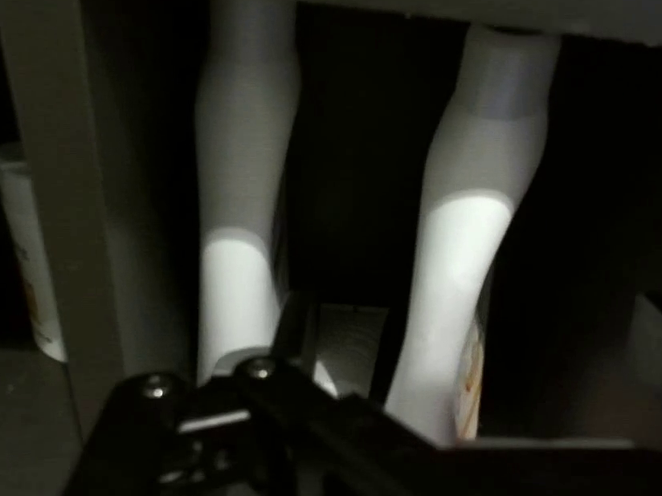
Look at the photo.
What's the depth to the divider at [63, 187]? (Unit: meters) Approximately 0.166 metres
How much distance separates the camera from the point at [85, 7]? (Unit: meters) Approximately 0.142 metres
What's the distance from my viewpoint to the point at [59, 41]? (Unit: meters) Approximately 0.144 metres
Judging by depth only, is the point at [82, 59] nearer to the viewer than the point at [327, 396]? Nope
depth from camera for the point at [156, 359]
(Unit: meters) Approximately 0.239 metres
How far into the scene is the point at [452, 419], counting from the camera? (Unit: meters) Approximately 0.249 metres
